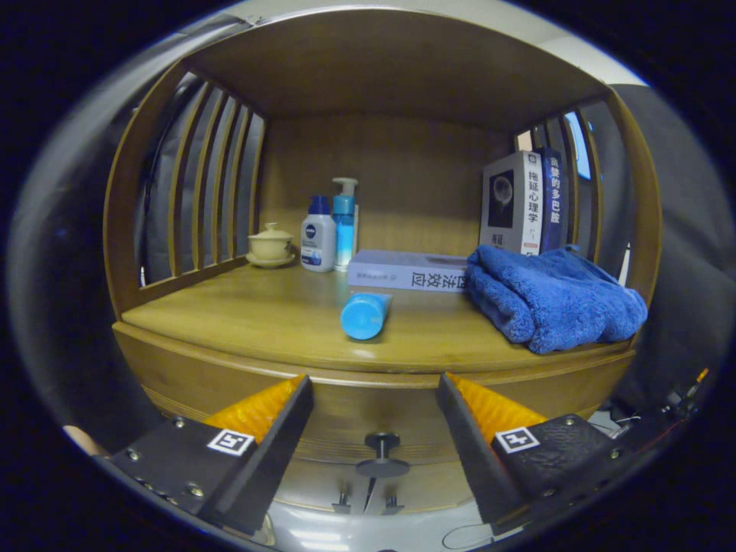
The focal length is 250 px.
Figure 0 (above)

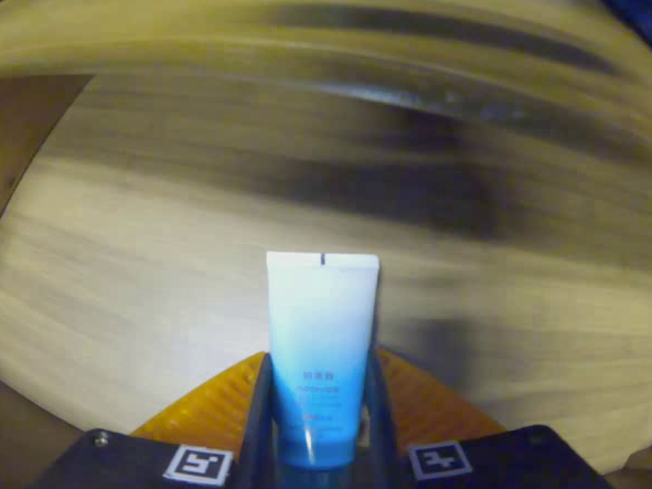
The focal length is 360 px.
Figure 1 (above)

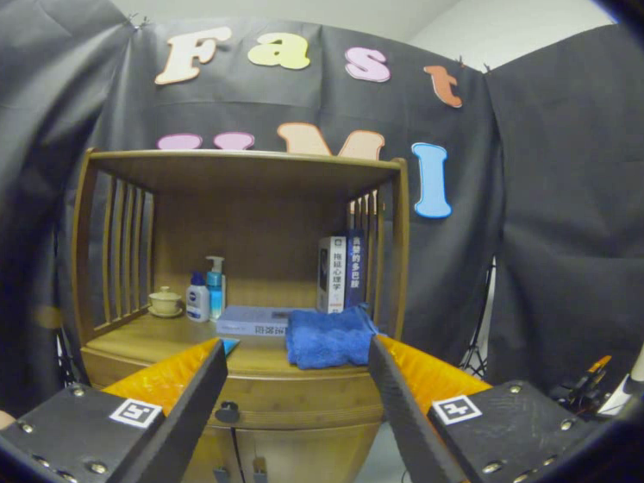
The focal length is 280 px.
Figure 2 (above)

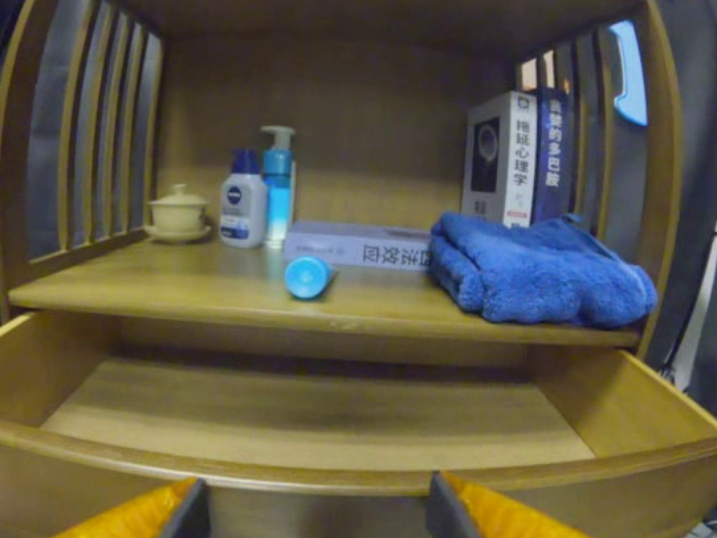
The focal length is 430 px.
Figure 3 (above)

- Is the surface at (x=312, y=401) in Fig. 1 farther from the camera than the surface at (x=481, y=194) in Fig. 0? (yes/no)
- no
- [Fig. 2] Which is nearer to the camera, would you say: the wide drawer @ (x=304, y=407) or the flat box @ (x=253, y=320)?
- the wide drawer
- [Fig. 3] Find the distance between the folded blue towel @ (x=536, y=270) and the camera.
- 29.9cm
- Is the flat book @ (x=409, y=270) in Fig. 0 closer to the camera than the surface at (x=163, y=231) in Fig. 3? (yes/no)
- yes
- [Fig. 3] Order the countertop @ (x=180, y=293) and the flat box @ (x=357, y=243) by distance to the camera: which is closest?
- the countertop
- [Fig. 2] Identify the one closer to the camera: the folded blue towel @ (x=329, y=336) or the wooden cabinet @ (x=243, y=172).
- the folded blue towel
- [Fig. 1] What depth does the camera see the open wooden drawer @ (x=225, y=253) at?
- 16.9cm
